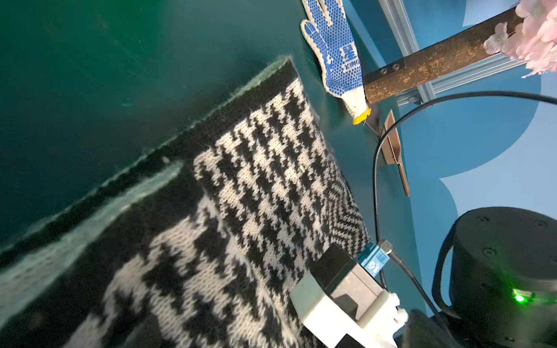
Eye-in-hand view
pixel (423,170) camera distance: 70.5 centimetres
pixel (343,92)/the cloth at pixel (258,172) farther from lens: pixel (343,92)
further back: pixel (389,45) or pixel (81,162): pixel (389,45)
pixel (500,284) z-depth: 13.8 centimetres
pixel (265,239) or pixel (9,28) farther away: pixel (265,239)
direct distance pixel (81,162)–the cloth at pixel (258,172): 10.0 centimetres
spatial distance pixel (500,284) to pixel (265,239): 14.1 centimetres
